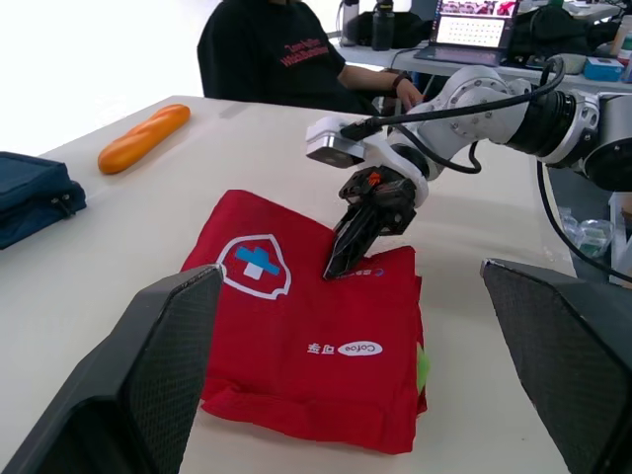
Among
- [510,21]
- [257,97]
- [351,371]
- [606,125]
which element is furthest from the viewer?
[510,21]

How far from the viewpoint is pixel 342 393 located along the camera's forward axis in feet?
0.730

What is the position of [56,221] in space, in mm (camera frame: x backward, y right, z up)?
(-449, -304, 20)

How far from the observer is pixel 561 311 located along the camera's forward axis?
7.0cm

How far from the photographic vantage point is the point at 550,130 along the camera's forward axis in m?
0.324

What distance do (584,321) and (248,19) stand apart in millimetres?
1023

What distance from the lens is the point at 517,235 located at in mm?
427

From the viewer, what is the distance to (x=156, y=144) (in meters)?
0.629

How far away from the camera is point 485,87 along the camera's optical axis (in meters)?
0.317

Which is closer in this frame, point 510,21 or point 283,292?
point 283,292

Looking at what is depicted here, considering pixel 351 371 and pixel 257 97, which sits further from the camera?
pixel 257 97

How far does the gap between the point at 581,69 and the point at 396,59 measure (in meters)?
0.602

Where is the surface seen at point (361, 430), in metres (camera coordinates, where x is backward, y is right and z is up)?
(-0.220, 0.025, -0.109)

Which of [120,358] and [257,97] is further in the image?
[257,97]

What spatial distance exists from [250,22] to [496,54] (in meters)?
0.980

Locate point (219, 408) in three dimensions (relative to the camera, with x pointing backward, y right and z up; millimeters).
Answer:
(-223, -56, -98)

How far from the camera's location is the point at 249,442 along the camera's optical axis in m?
0.238

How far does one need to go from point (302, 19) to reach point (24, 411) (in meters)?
1.077

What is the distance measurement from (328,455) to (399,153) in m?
0.239

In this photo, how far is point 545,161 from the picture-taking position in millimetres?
348

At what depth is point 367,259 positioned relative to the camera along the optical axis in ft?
1.031

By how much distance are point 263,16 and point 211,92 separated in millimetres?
235

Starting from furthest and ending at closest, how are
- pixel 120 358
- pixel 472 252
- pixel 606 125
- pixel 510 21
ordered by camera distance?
pixel 510 21 > pixel 472 252 > pixel 606 125 > pixel 120 358
